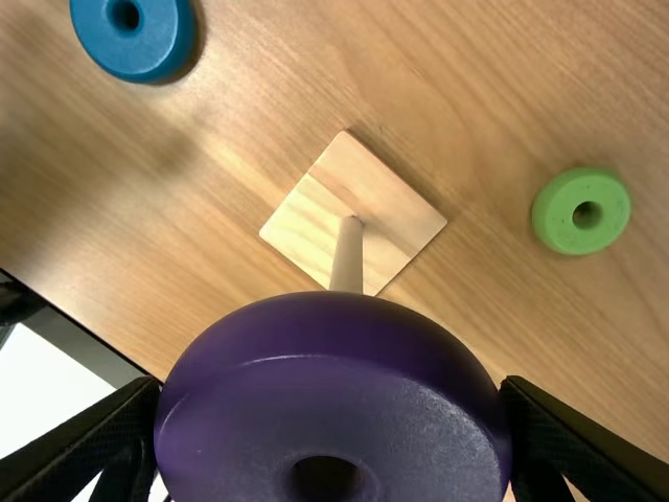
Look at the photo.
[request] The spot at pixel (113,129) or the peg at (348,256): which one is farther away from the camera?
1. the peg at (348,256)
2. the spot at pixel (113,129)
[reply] 2
